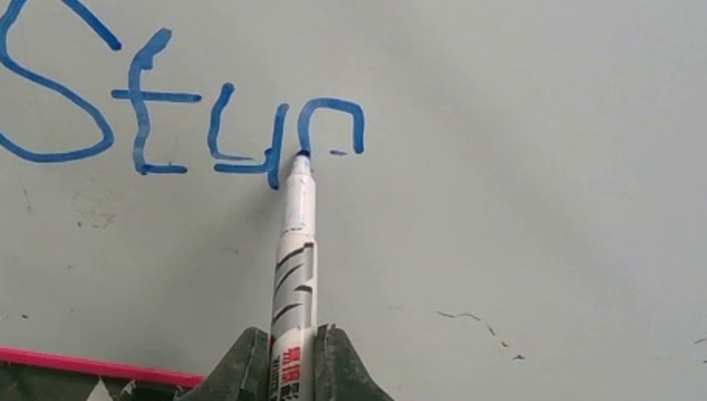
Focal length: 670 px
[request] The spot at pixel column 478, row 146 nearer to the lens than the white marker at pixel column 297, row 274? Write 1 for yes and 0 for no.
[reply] 0
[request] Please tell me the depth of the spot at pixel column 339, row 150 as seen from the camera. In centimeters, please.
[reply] Roughly 18.7cm from the viewpoint.
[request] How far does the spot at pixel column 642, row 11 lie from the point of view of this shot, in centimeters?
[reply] About 17.0cm from the camera.
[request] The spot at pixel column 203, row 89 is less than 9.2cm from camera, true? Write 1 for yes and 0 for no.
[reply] 0
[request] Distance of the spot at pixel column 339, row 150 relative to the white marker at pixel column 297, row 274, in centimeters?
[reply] They're about 4.7cm apart.
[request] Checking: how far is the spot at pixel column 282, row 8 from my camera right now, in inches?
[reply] The camera is 6.4in from the spot at pixel column 282, row 8.
